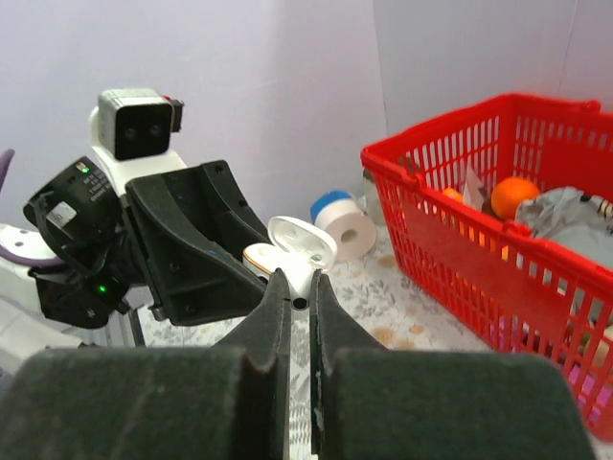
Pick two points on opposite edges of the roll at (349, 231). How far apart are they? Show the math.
Real size ≈ 14.2 cm
Edge pixels: (324, 194), (364, 253)
Size in the image = √((364 - 324)² + (253 - 194)²) = 71 px
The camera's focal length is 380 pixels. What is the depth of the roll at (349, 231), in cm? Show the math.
Distance from the camera = focal length × real size / size in the image = 380 × 14.2 / 71 = 76.0 cm
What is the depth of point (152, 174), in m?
0.241
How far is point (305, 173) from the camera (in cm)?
90.9
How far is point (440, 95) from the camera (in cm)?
78.6
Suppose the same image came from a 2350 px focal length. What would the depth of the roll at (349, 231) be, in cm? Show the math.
Distance from the camera = focal length × real size / size in the image = 2350 × 14.2 / 71 = 470.0 cm
